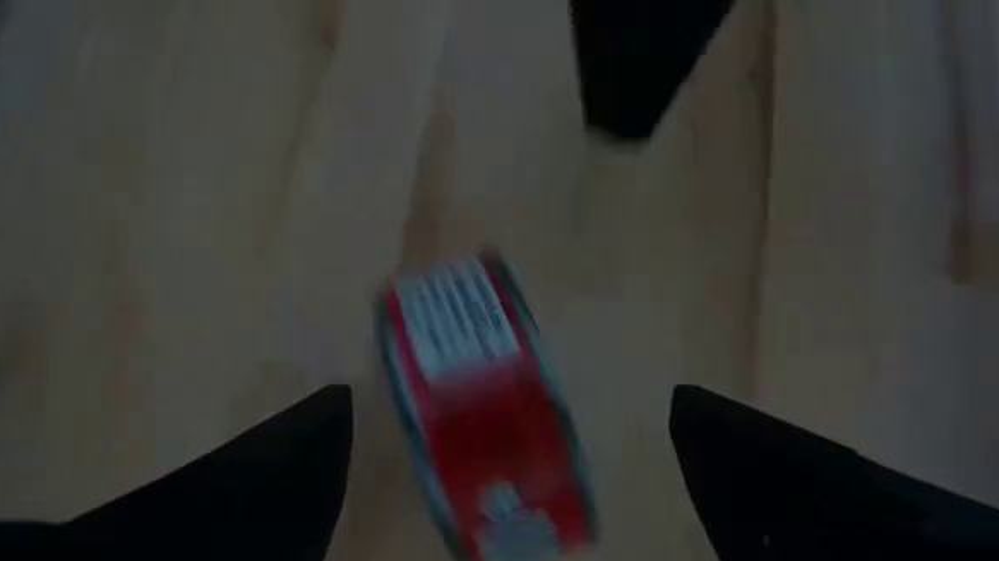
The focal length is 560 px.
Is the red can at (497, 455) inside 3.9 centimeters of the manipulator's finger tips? yes
